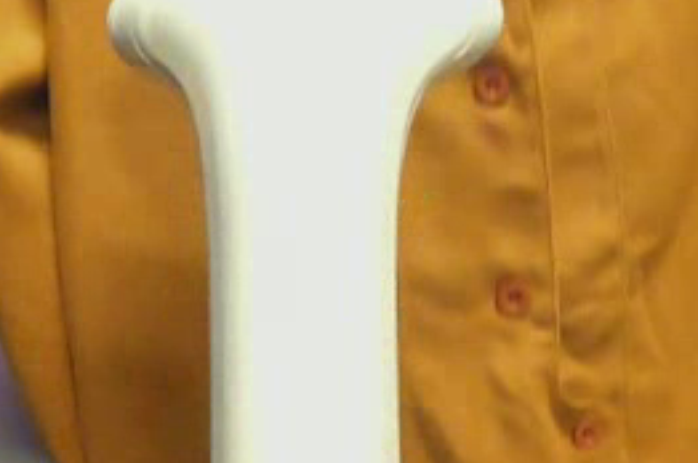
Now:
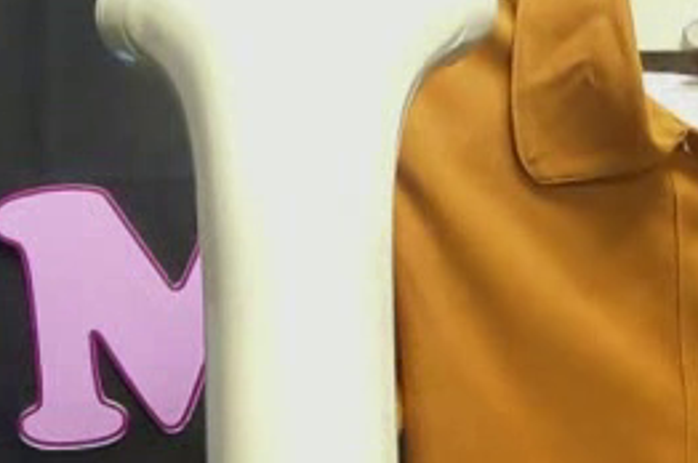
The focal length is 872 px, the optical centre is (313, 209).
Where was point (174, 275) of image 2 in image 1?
out of view
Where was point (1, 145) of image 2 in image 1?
out of view
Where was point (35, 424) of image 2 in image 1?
out of view
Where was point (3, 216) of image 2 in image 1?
out of view
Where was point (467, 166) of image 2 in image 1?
out of view
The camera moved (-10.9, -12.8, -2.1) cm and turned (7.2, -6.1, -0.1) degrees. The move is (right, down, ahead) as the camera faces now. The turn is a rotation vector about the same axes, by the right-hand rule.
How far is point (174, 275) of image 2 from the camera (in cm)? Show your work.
Match in image 1: out of view, so can't triangulate
Depth by eye ≈ 88.1 cm
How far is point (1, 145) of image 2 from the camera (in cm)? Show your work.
Match in image 1: out of view, so can't triangulate
Depth by eye ≈ 84.5 cm
